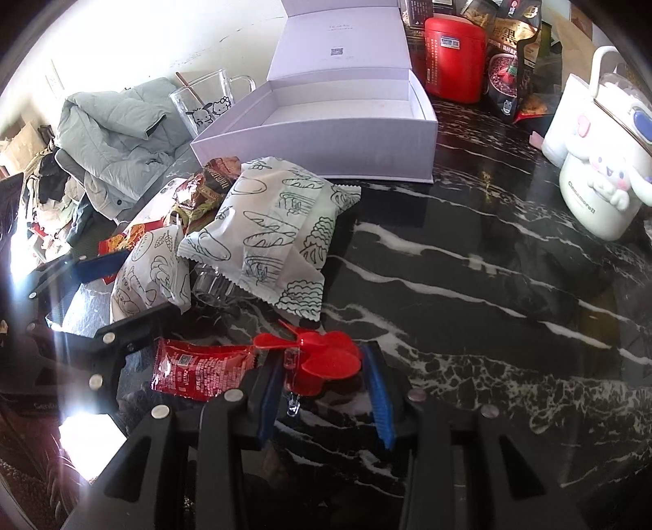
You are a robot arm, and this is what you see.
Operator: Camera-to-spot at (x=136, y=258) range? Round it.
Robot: 13 centimeters
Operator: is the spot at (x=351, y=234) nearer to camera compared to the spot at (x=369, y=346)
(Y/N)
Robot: N
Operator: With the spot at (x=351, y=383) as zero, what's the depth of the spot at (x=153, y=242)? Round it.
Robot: 2 centimeters
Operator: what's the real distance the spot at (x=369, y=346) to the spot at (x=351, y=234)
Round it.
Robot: 9 centimeters
